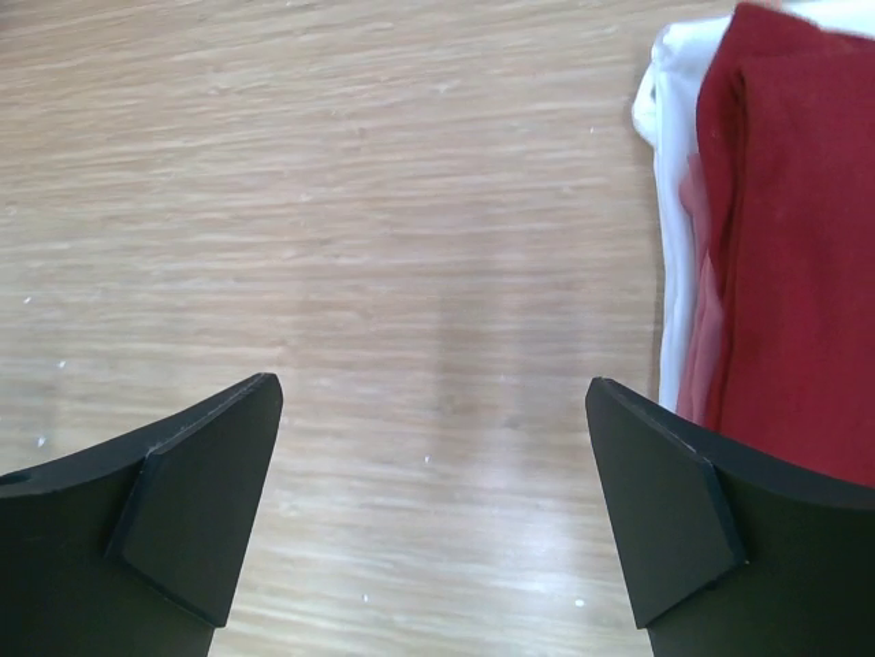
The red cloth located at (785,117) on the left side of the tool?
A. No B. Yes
A
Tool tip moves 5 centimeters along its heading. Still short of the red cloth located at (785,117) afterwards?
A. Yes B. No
A
